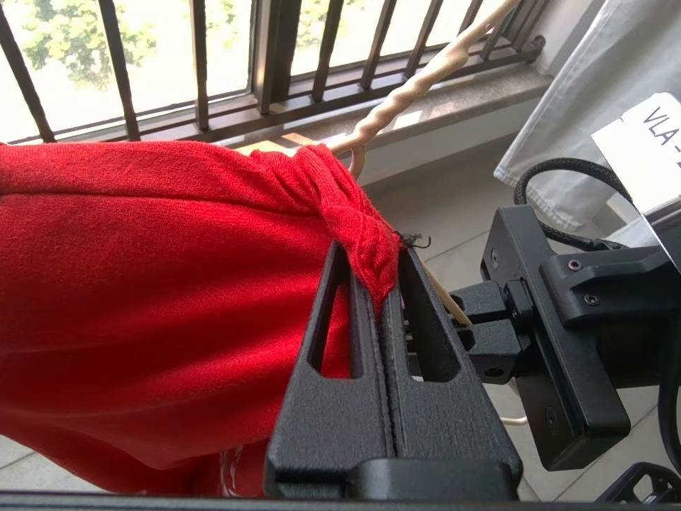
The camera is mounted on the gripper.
- Distance of the point at column 369, row 79 from the lens?
- 39.7 in
- How far is the point at column 526, row 99 from where the picture was taken?
- 50.3 in
- Determine whether the point at column 167, row 31 is positioned at a distance of less than 60 in from the camera. Answer yes or no.
- Yes
